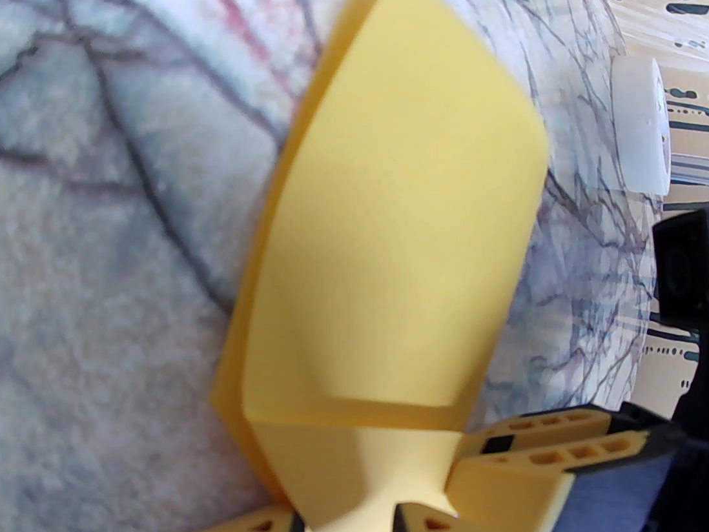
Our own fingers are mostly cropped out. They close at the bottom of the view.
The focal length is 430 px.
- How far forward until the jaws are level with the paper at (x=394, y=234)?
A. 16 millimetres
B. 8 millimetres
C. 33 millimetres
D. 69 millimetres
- C
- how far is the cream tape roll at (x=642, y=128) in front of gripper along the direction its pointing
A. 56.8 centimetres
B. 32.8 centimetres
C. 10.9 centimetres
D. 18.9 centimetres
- D
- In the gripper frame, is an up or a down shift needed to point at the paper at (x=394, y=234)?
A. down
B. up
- B
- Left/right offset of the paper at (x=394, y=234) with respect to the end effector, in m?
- Right 0.017 metres.
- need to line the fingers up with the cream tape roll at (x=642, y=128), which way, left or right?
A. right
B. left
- A
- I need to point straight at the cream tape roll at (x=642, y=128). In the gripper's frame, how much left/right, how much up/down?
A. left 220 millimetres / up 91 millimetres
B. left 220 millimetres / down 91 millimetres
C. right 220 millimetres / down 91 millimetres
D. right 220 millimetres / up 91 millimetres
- D
